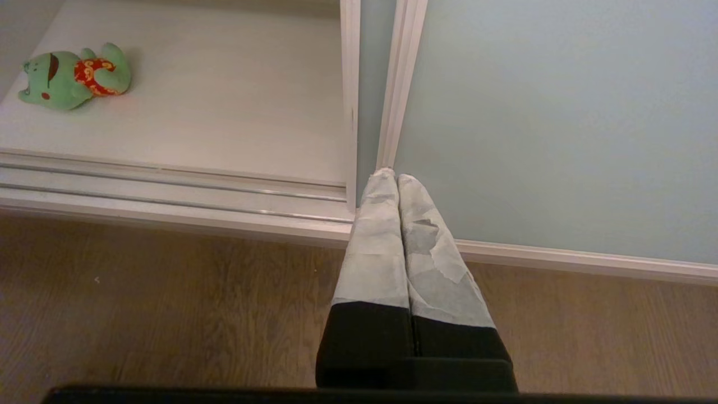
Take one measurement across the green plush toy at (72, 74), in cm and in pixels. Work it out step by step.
Actual size ≈ 10.6 cm
Endpoints: (69, 51), (78, 105)
Size in pixels = √((78 - 69)² + (105 - 51)²) = 55 px
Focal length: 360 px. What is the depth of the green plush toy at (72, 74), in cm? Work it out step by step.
Depth = focal length · actual size / size in pixels = 360 · 10.6 / 55 = 69.4 cm
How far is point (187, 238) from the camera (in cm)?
72.5
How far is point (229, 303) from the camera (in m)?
0.681
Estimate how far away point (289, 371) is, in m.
0.640
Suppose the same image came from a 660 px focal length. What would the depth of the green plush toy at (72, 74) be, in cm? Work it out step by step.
Depth = focal length · actual size / size in pixels = 660 · 10.6 / 55 = 127.2 cm
